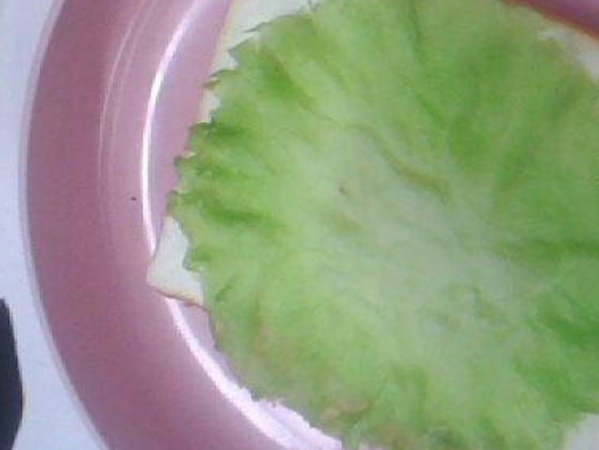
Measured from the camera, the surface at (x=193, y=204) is 205 mm away.
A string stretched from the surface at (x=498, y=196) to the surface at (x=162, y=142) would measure 107 mm.
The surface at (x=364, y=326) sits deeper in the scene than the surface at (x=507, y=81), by 30 mm.
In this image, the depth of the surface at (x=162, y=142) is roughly 235 mm.
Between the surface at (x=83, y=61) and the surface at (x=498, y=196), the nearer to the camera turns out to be the surface at (x=498, y=196).
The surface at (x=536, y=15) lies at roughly 166 mm from the camera.
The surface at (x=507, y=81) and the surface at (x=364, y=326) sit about 68 mm from each other.
